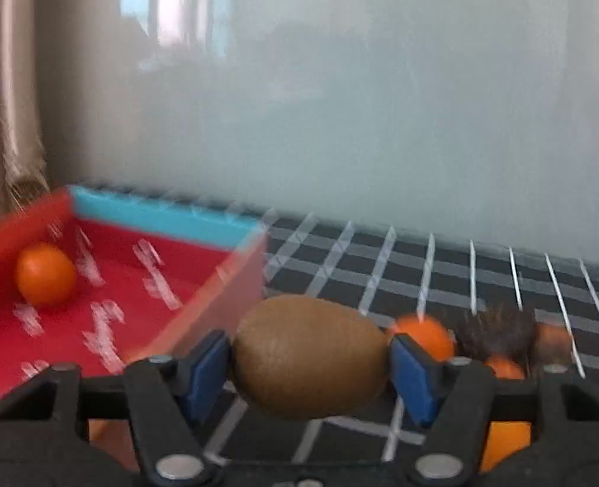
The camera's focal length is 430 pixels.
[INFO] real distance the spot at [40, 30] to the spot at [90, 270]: 42 centimetres.
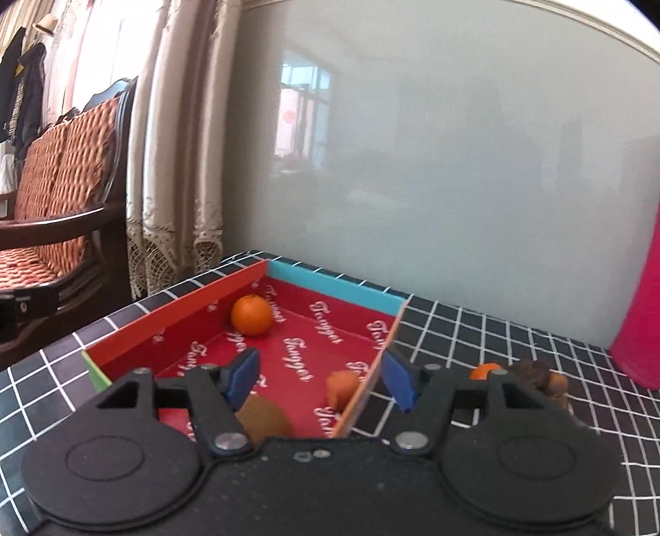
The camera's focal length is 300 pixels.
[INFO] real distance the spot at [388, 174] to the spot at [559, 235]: 29 centimetres.
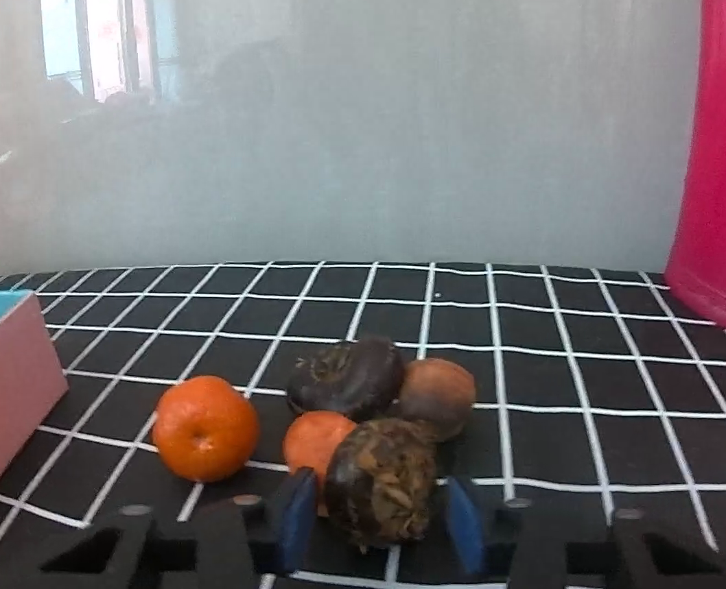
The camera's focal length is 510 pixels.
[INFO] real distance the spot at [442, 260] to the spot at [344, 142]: 11 centimetres.
